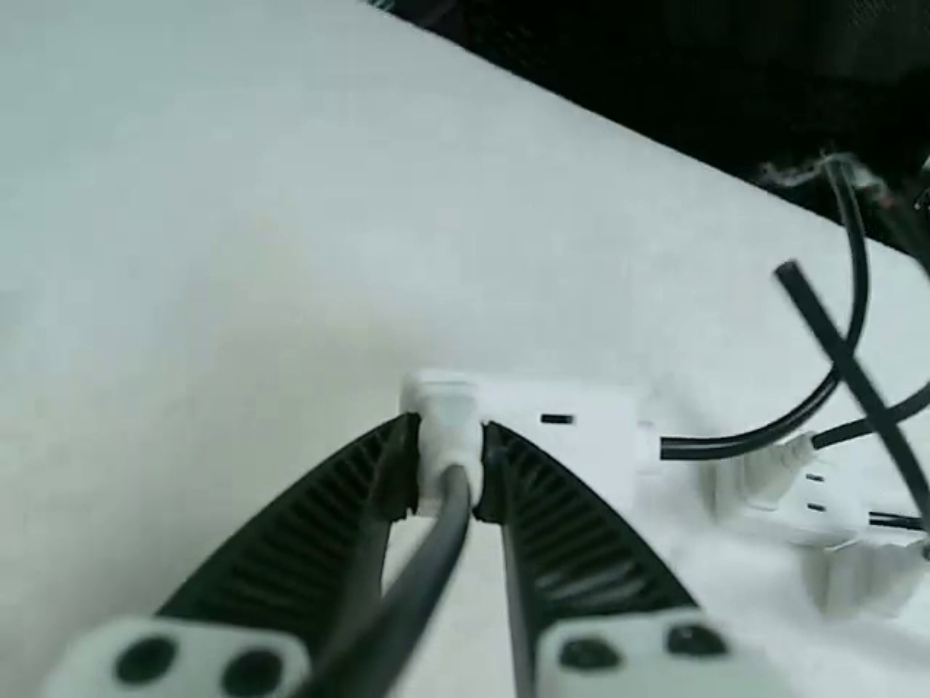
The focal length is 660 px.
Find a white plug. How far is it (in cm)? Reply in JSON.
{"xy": [779, 493], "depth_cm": 24.2}
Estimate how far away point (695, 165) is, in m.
0.360
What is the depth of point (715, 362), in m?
0.299
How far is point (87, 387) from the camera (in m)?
0.280
